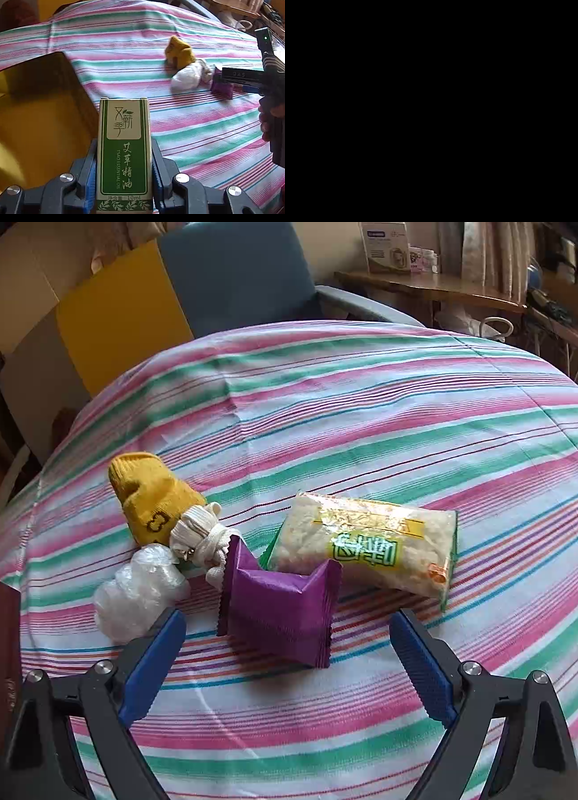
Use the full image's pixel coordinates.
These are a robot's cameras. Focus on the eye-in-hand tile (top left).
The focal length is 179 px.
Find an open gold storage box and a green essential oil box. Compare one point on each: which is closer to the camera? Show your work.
Open gold storage box: at (23, 108), depth ≈ 26.4 cm
Green essential oil box: at (123, 151), depth ≈ 9.5 cm
Depths: 9.5 < 26.4
Closer to the camera: green essential oil box
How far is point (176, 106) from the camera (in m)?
0.305
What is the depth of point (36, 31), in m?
0.417
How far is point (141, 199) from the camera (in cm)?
8.1
